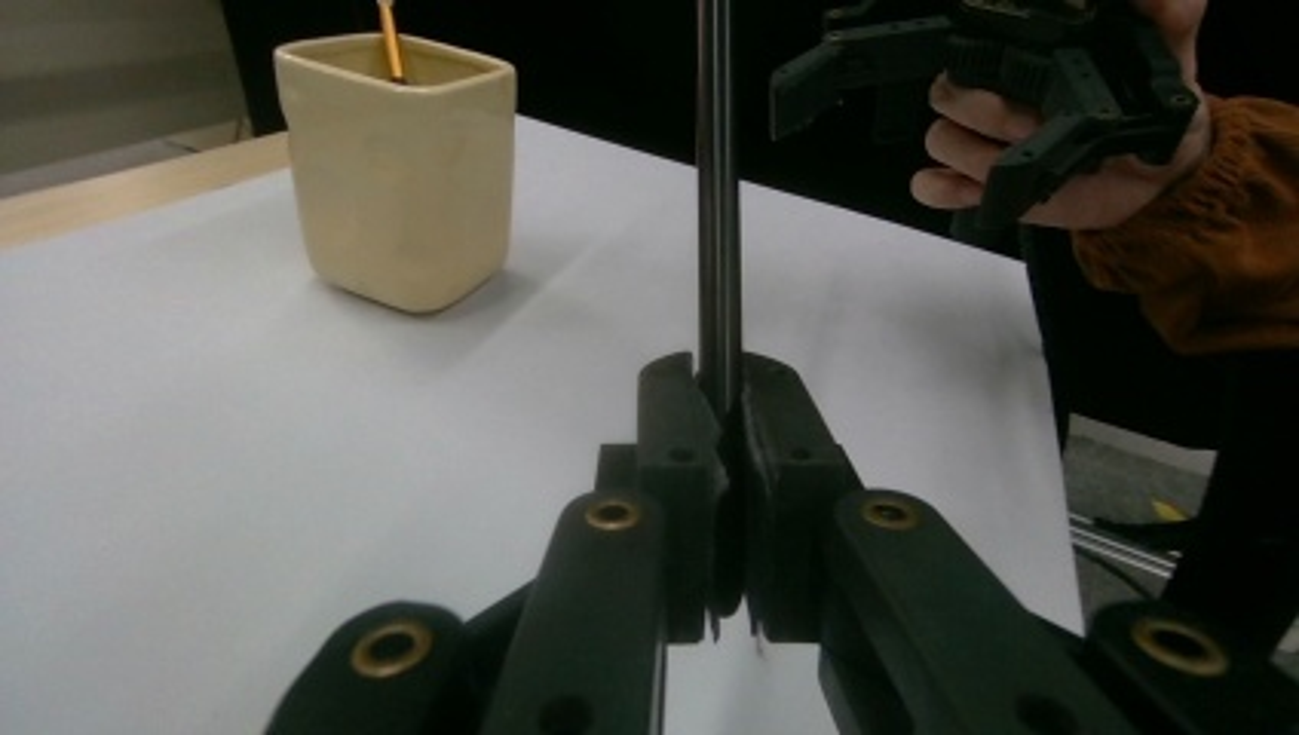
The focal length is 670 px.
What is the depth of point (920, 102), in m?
0.28
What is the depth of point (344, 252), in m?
0.31
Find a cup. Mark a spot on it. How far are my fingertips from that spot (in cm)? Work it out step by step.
Where the fingertips would meet: at (711, 406), depth ≈ 11.2 cm
Cup: at (399, 145), depth ≈ 27.1 cm
Forward = object depth − fingertip depth = 27.1 − 11.2 = 15.9 cm
Right of the fingertips ≈ -11.3 cm
Down from the fingertips ≈ -9.8 cm
Distance = √(forward² + right² + down²) = √(15.9² + (-11.3)² + (-9.8)²) = 21.8 cm
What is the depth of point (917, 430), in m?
0.32
